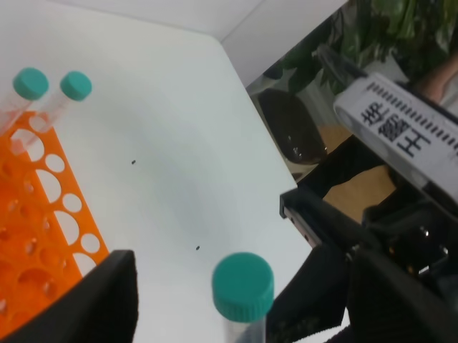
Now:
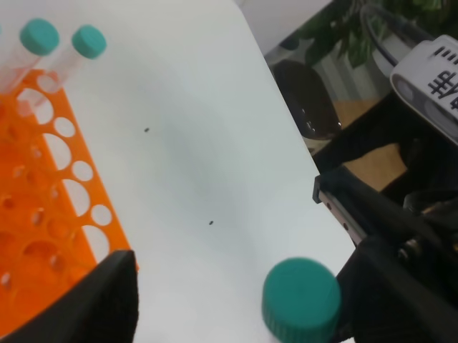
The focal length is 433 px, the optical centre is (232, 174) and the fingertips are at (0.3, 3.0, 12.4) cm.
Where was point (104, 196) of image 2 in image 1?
[92, 226]
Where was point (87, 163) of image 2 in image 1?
[76, 196]
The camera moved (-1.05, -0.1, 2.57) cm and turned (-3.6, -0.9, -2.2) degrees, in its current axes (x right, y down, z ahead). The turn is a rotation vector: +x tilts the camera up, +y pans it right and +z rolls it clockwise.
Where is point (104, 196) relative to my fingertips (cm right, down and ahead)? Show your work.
Match in image 1: (92, 226)
Lens distortion: small
With the camera's turn undone = (92, 226) rotated by (3.6, 0.9, 2.2) degrees = (99, 193)
Shift in x = 99 - 104 = -5 px, too small to triangulate
Depth by eye ≈ 35.1 cm
Right of the camera = (x - centre x) * depth / focal length = (104 - 232) * 35.1 / 433 = -10.4 cm
Down from the camera = (y - centre y) * depth / focal length = (196 - 174) * 35.1 / 433 = 1.8 cm
From the fingertips = (right, down, depth) - fingertips = (-10.4, 1.8, 35.1) - (0.3, 3.0, 12.4) = (-10.7, -1.2, 22.7) cm
Is that point where the fingertips would close? no
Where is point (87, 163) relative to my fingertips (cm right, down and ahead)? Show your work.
Match in image 1: (76, 196)
Lens distortion: small
With the camera's turn undone = (76, 196) rotated by (3.6, 0.9, 2.2) degrees = (84, 163)
Shift in x = 84 - 87 = -3 px, too small to triangulate
Depth by eye ≈ 35.5 cm
Right of the camera = (x - centre x) * depth / focal length = (87 - 232) * 35.5 / 433 = -11.9 cm
Down from the camera = (y - centre y) * depth / focal length = (163 - 174) * 35.5 / 433 = -0.9 cm
From the fingertips = (right, down, depth) - fingertips = (-11.9, -0.9, 35.5) - (0.3, 3.0, 12.4) = (-12.2, -3.9, 23.1) cm
Is that point where the fingertips would close? no
